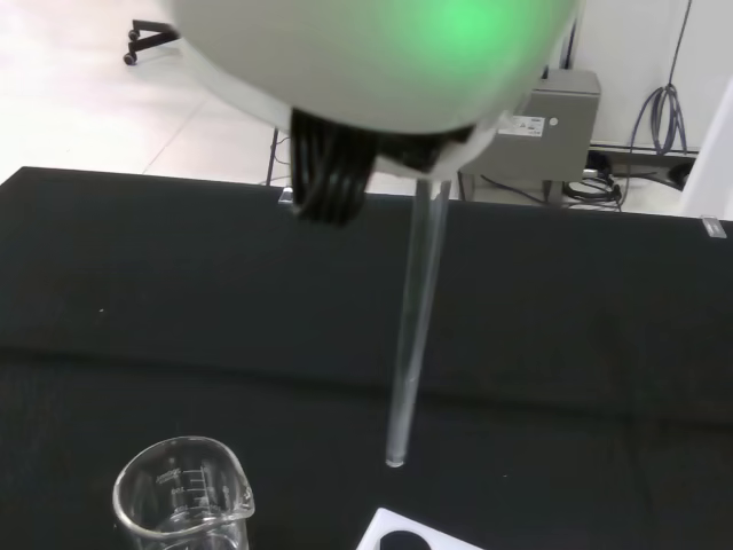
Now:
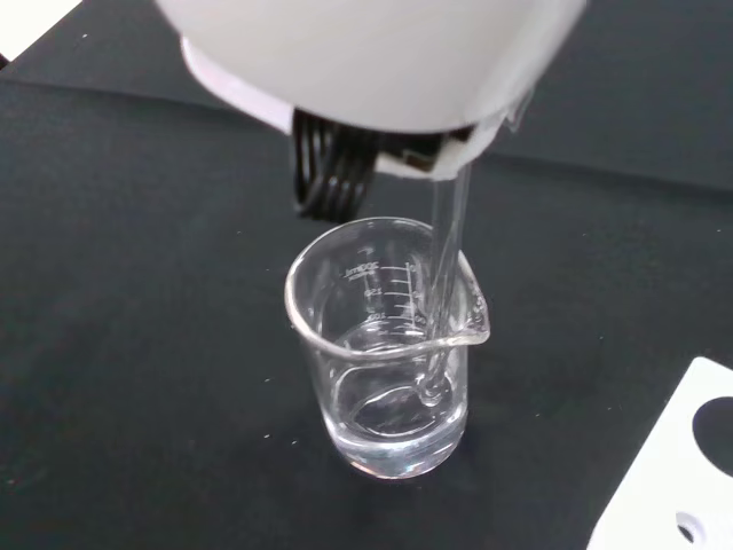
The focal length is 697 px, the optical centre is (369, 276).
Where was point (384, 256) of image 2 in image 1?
[184, 463]
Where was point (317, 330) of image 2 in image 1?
[137, 522]
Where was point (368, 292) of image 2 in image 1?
[173, 491]
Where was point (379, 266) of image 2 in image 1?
[181, 471]
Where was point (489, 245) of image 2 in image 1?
[267, 444]
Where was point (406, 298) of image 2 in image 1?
[201, 492]
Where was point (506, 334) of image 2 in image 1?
[280, 510]
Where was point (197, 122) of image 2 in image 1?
[27, 363]
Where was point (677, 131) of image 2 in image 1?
[394, 348]
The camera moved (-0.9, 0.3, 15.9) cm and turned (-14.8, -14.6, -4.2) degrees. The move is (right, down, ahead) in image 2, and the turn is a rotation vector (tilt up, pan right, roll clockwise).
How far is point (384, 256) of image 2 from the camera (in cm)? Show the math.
In image 1: (184, 463)
Lens distortion: small
Corrected for the turn = (184, 463) rotated by (14.8, 14.6, 4.2) degrees = (364, 268)
Shift in x = 364 - 384 = -20 px
Pixels from centre = 364 - 369 = -5 px
Depth = (focal length * move right - pixels from centre * move ahead) / shift = (697 * (-0.9) - (-5) * 15.9) / (-20) = (-627.3 - (-79.5)) / (-20) = -547.8 / (-20) = 27.4 cm
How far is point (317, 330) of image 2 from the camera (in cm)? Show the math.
In image 1: (137, 522)
Lens distortion: small
Corrected for the turn = (137, 522) rotated by (14.8, 14.6, 4.2) degrees = (321, 315)
Shift in y = 315 - 330 = -15 px
Pixels from centre = 315 - 276 = 39 px
Depth = (focal length * move down - pixels from centre * move ahead) / shift = (697 * 0.3 - 39 * 15.9) / (-15) = (209.1 - 620.1) / (-15) = -411 / (-15) = 27.4 cm
